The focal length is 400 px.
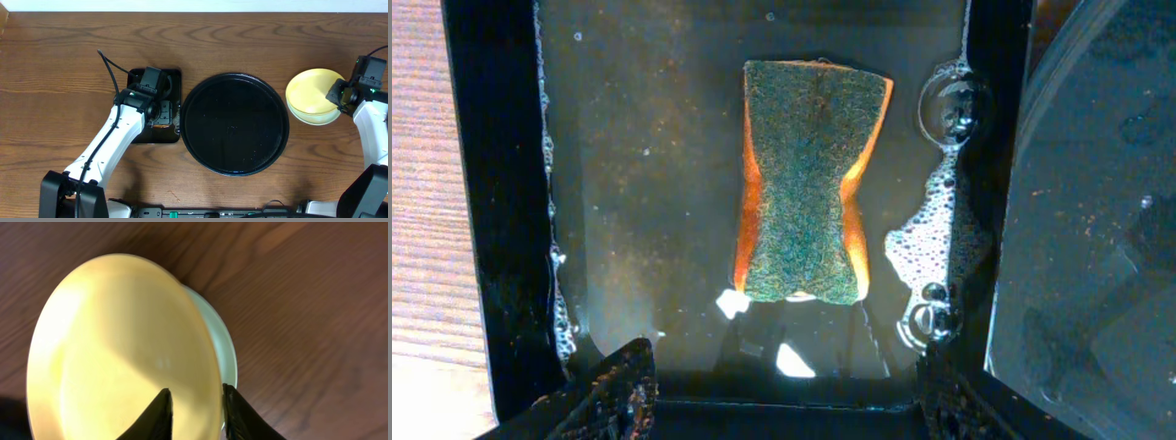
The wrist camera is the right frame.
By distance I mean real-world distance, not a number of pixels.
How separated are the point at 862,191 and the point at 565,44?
0.446ft

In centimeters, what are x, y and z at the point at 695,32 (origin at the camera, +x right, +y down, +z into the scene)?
(-3.7, -7.6, 15.9)

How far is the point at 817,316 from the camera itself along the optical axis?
179 millimetres

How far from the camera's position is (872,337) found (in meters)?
0.180

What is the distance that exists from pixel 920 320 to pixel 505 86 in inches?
7.55

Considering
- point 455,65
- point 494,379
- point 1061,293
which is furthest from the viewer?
point 1061,293

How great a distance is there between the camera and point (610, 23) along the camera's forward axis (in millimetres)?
159

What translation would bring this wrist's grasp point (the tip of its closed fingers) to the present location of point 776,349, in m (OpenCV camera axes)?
(-0.004, 0.025, 0.088)

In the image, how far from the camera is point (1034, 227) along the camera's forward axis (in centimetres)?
17.0

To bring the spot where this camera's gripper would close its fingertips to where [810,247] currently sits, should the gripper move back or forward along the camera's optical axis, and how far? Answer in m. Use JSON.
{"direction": "forward", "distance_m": 0.052}

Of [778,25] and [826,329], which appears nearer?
[778,25]

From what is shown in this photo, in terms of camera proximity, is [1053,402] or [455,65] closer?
[455,65]

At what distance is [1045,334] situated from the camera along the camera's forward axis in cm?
17.8

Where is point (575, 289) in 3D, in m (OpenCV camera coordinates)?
(-0.097, 0.031, 0.180)

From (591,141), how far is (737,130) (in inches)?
2.46

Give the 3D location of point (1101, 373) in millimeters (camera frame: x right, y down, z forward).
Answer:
(144, 70, 181)

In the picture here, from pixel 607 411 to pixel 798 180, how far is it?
0.092m

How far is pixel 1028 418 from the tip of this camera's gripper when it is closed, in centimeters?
5.2

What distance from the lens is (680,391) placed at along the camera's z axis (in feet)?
0.621

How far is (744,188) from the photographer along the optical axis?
170mm

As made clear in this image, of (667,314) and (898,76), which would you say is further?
(667,314)

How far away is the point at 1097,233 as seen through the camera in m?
0.170

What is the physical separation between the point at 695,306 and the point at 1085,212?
0.175 m

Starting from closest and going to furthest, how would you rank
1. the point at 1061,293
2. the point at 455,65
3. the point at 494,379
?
the point at 455,65 → the point at 494,379 → the point at 1061,293

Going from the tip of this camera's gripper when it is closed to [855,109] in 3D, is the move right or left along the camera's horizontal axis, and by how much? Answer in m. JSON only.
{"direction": "right", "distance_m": 0.024}

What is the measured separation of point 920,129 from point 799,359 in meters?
0.115

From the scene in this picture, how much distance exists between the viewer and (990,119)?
0.149 m
